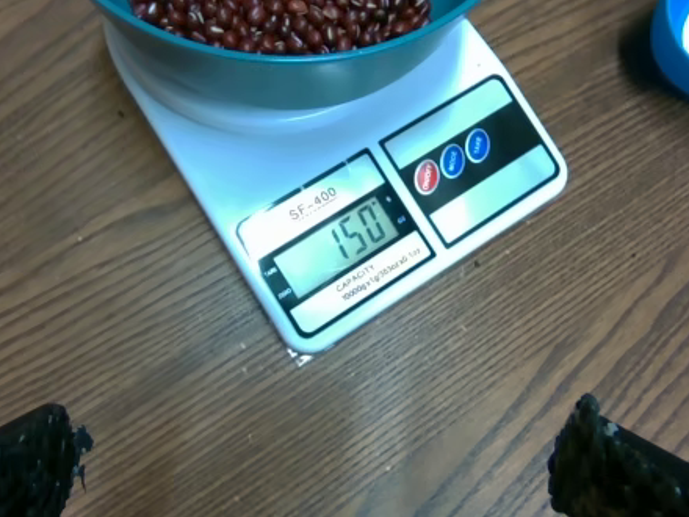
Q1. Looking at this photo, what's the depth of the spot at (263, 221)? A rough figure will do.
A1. Approx. 8 inches.

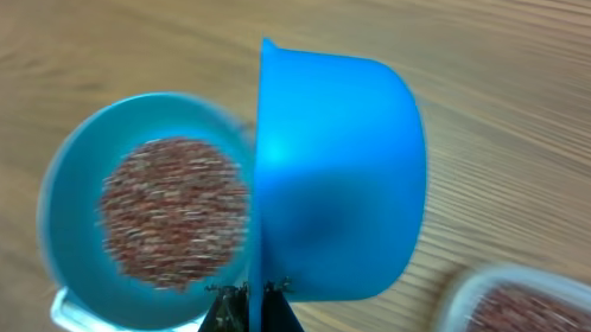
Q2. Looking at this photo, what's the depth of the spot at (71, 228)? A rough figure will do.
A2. Approx. 11 inches.

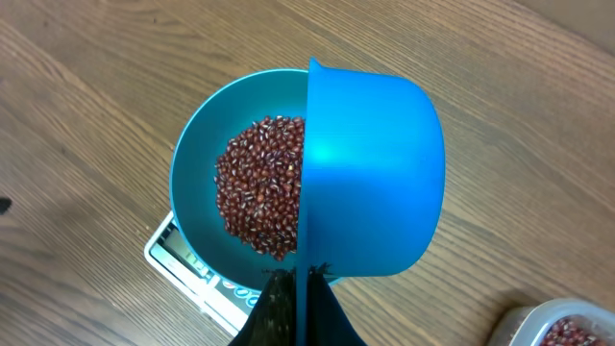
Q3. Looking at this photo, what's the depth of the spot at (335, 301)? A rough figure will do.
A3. Approx. 3 inches.

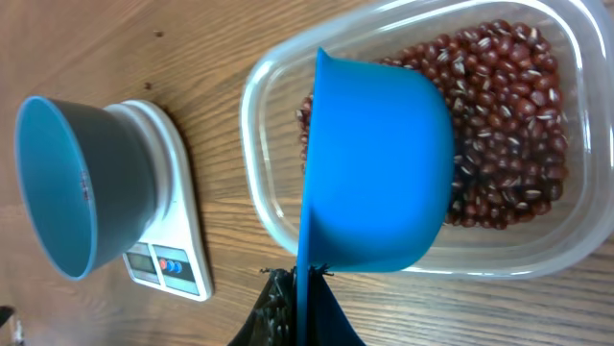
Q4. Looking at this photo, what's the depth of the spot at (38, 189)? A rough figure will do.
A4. Approx. 13 inches.

